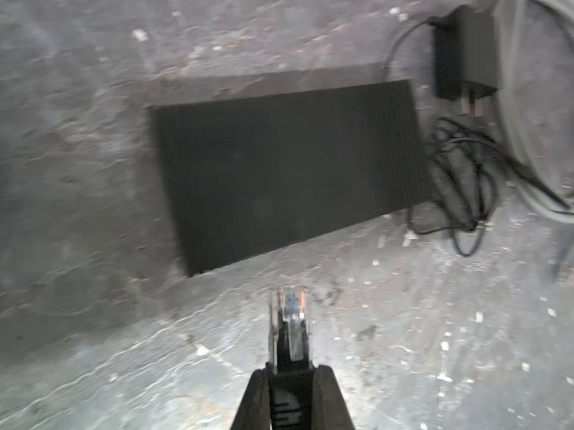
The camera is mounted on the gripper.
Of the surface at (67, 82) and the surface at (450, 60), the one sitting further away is the surface at (450, 60).
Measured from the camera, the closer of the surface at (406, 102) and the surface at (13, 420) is the surface at (13, 420).
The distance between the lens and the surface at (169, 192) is 12 cm.
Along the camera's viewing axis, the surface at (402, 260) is 20 cm out.
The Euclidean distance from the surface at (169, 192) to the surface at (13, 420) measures 10 cm.
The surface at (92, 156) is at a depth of 14 cm.
